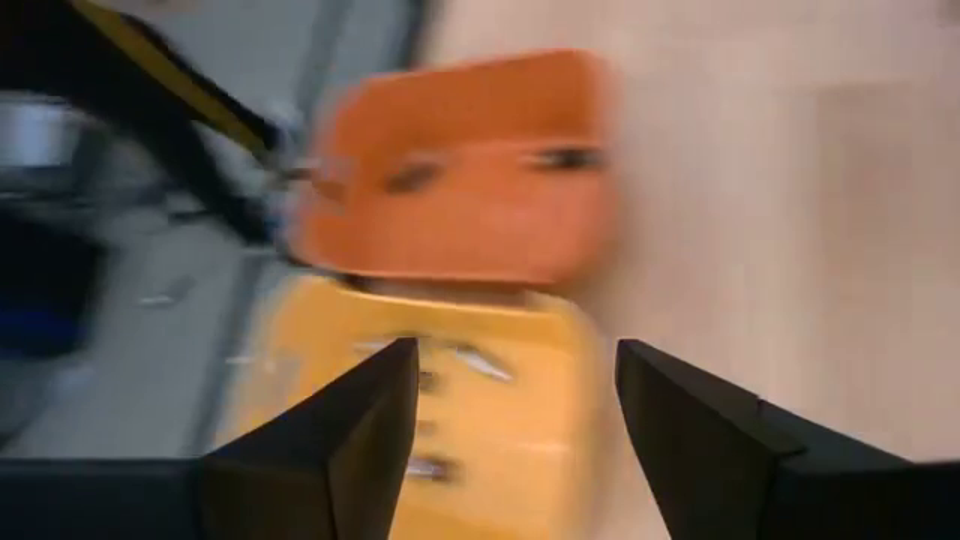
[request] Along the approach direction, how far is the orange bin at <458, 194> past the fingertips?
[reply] 27.5cm.
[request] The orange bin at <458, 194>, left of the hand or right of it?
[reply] Looks like left.
